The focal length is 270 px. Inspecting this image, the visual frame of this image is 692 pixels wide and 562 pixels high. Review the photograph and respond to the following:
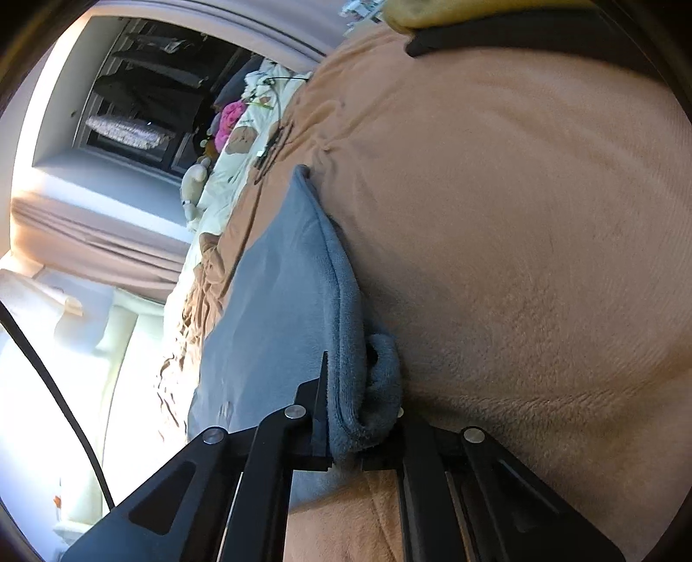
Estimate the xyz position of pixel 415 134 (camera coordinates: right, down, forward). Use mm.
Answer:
(59, -124, 187)

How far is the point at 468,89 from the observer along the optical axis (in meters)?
0.148

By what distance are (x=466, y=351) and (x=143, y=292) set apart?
2297 millimetres

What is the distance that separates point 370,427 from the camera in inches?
2.79

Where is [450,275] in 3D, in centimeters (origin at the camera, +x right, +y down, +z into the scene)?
(5.2, -0.7, 12.5)

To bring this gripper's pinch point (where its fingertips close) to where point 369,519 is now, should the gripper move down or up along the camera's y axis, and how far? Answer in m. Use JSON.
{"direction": "down", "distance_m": 0.073}

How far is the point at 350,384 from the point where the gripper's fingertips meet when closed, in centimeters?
4.6

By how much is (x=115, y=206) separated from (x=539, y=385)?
2.231 metres

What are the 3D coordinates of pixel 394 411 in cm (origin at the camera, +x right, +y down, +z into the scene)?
(1.6, 3.7, 7.7)

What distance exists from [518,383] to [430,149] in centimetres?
15.8

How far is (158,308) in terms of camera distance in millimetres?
1716

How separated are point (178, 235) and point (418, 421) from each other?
6.704 feet

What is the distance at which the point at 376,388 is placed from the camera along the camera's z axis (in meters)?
0.085

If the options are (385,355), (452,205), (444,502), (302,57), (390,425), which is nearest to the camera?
(444,502)

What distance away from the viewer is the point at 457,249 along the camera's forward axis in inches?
4.95

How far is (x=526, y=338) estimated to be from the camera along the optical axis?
0.271 ft

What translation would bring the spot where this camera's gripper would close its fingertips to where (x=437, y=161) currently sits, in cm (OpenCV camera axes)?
(6.2, -12.2, 2.9)

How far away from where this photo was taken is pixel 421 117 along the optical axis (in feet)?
0.625

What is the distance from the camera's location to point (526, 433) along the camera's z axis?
0.221ft

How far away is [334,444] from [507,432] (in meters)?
0.060

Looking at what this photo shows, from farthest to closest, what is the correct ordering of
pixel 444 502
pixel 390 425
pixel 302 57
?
pixel 302 57, pixel 390 425, pixel 444 502

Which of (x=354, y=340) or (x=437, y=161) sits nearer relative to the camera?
(x=354, y=340)

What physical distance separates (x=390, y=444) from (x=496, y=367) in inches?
1.98

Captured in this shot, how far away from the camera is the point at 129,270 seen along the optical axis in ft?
5.266

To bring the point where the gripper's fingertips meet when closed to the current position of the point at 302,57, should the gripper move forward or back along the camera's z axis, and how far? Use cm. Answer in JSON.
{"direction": "forward", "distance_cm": 96.1}

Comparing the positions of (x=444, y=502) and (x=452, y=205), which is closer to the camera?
(x=444, y=502)

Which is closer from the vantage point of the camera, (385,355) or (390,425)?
(390,425)
